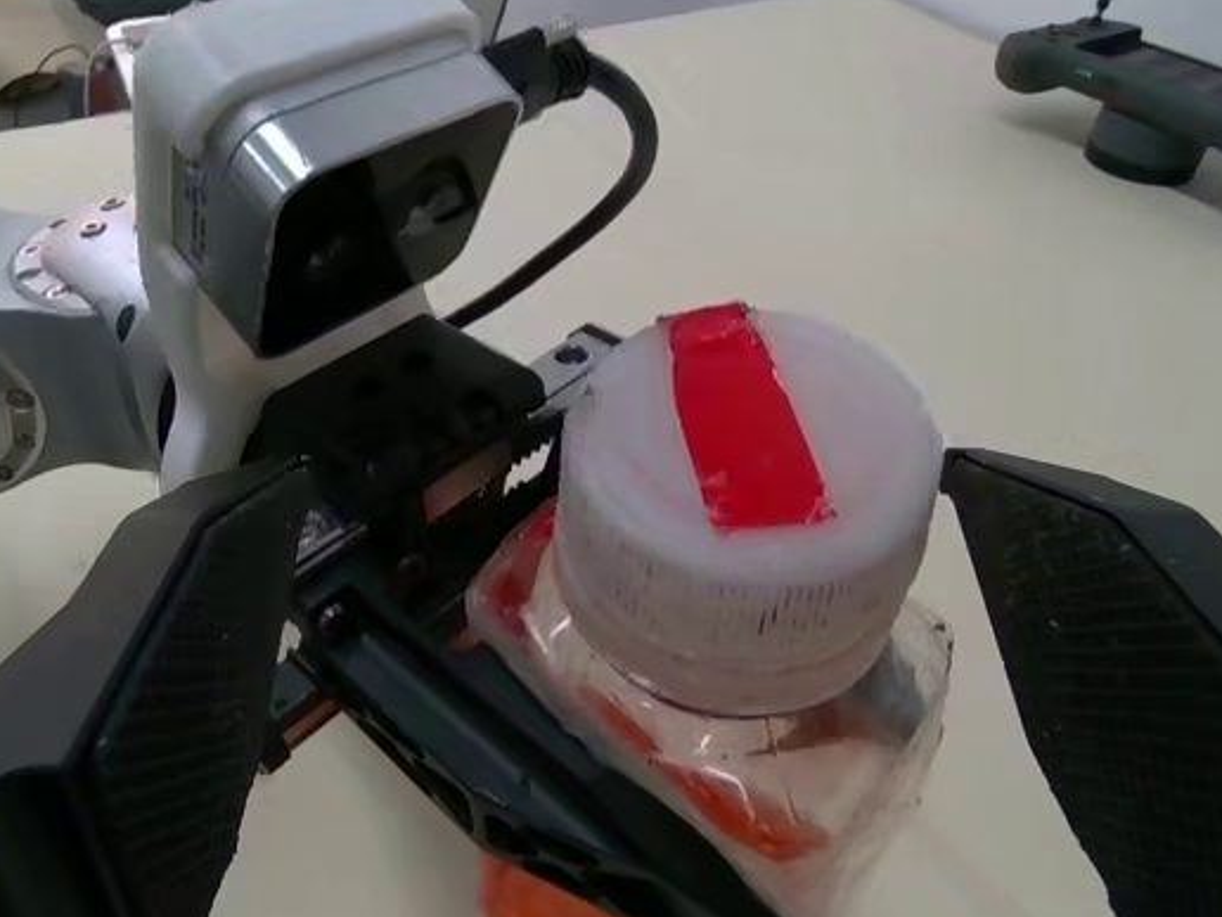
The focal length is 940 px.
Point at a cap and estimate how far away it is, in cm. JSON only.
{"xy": [751, 467], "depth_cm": 9.6}
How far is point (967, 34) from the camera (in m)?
0.752
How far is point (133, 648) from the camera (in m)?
0.064
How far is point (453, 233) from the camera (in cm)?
14.9
